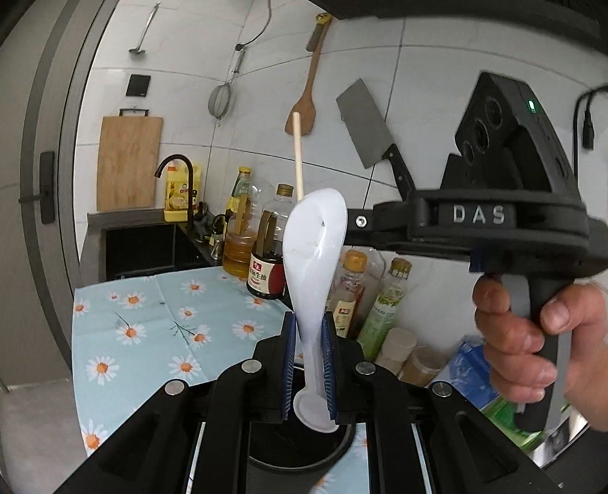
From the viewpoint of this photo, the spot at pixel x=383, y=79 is 39 centimeters away.
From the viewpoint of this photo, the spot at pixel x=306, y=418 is 12 centimeters away.
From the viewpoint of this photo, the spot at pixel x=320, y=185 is 54 centimeters away.
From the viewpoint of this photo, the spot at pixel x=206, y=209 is 98 centimeters away.
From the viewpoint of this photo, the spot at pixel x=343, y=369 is 8 centimeters away.
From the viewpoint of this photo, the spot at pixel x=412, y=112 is 36 centimeters away.
